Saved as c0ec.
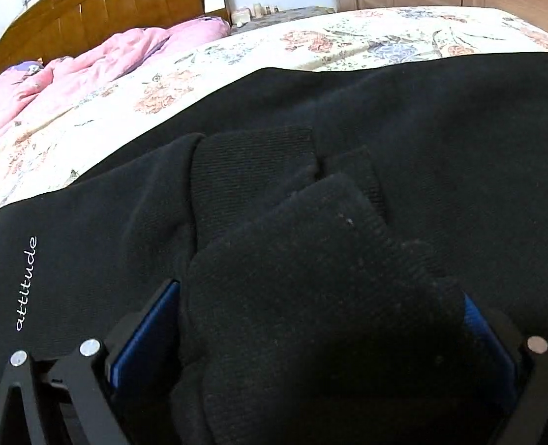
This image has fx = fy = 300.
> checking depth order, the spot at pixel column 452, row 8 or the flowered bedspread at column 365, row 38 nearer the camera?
flowered bedspread at column 365, row 38
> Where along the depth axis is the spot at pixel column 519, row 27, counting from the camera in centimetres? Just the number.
28.4
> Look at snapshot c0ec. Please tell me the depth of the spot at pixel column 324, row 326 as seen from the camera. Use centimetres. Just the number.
7.3
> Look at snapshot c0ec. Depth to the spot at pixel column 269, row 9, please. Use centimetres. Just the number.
139.4
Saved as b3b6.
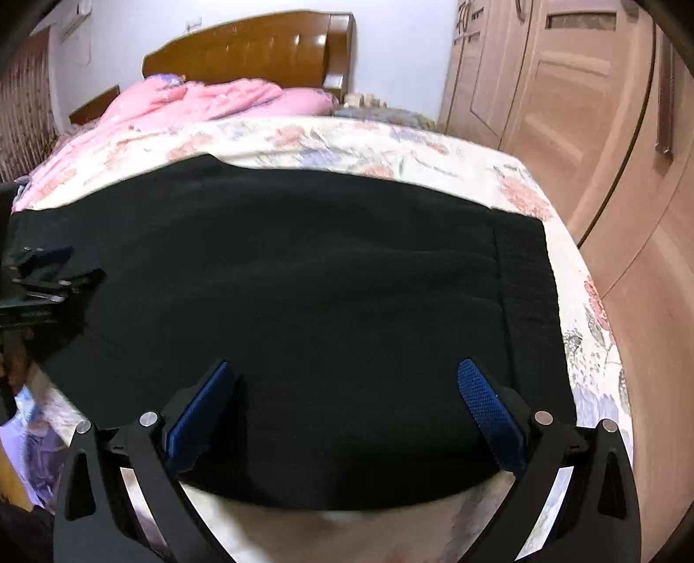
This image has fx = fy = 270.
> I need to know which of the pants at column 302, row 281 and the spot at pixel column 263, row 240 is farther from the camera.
spot at pixel column 263, row 240
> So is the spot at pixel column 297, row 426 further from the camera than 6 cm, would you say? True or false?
True.
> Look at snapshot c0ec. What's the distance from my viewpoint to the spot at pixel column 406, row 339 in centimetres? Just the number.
7.1
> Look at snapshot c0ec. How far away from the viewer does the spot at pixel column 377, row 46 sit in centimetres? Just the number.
27.0
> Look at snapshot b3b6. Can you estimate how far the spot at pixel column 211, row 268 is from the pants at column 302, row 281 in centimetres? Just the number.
6.8
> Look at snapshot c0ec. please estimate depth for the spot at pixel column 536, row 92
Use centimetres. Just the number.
14.1
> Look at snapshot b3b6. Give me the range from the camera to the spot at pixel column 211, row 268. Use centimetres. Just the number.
16.8
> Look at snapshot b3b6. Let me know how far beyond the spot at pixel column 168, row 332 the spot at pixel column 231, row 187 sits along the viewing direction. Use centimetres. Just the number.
7.6
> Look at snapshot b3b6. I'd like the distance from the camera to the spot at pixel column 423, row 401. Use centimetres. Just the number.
11.0
